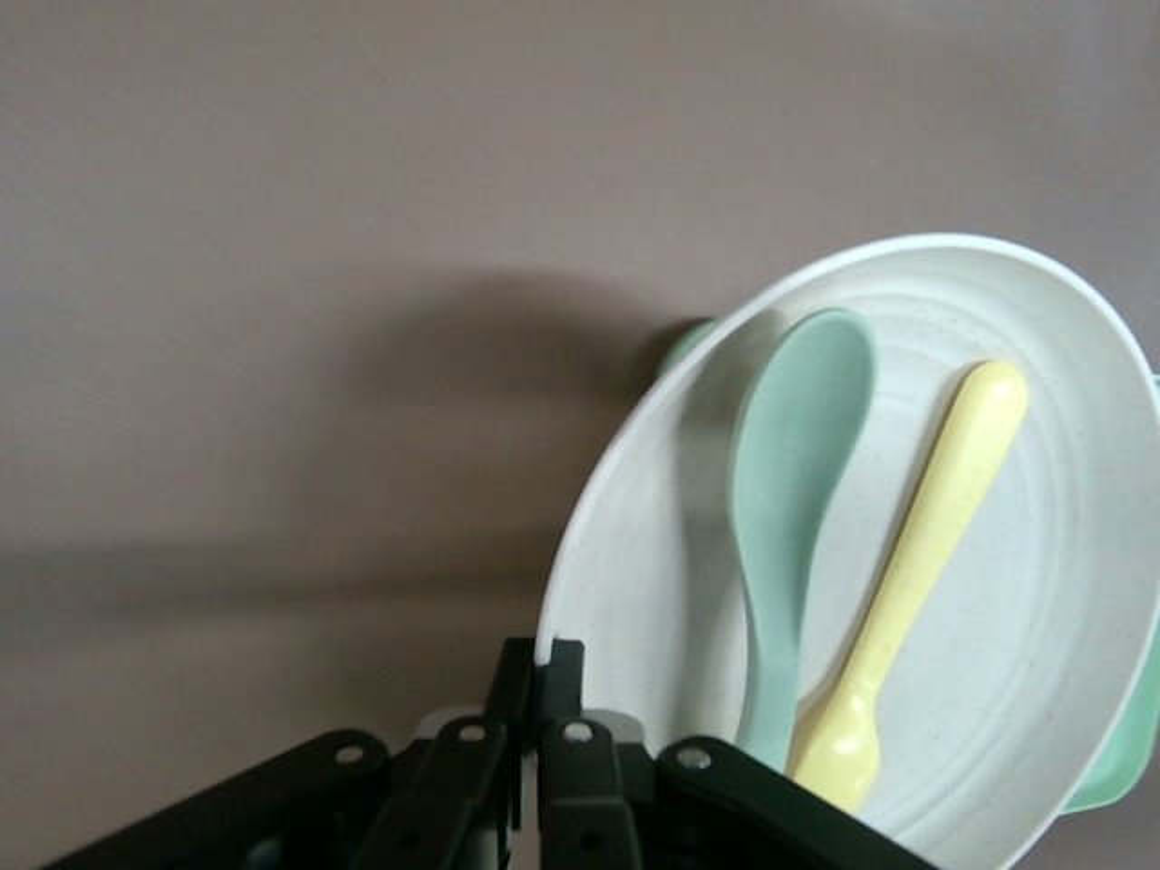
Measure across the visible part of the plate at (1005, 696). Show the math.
Physical span ≈ 12.6 cm
Edges: (816, 691), (997, 240)
Span in pixels = √((997 - 816)² + (691 - 240)²) = 486 px
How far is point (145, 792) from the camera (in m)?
0.236
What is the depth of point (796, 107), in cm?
28.5
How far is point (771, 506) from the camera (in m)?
0.158
